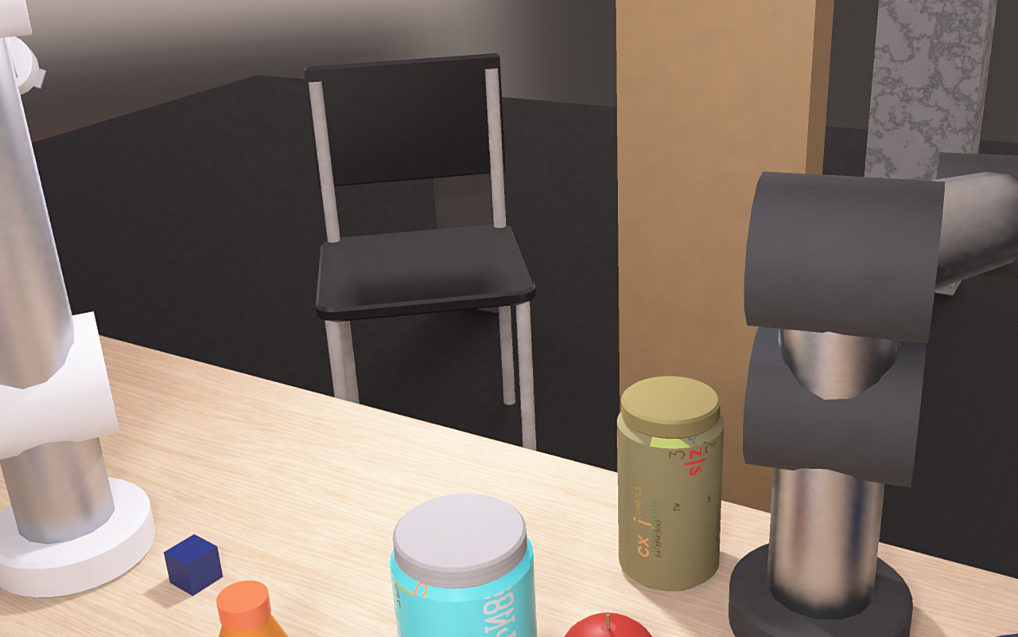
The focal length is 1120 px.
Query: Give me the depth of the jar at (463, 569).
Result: 641 millimeters
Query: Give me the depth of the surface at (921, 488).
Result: 2337 millimeters
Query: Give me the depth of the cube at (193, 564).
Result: 869 millimeters
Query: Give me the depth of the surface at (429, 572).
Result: 645 millimeters
